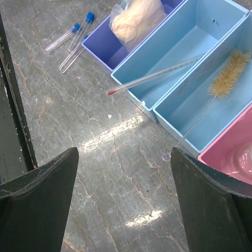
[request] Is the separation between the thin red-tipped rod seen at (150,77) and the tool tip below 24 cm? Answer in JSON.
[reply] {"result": true}
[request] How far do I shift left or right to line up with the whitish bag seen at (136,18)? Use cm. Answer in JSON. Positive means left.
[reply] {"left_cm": -1.7}
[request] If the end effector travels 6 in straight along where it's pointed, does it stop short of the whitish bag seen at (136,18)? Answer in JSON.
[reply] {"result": true}
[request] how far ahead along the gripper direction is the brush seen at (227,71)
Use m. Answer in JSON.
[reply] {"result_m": 0.144}
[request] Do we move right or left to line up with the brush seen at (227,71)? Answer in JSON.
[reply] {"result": "right"}
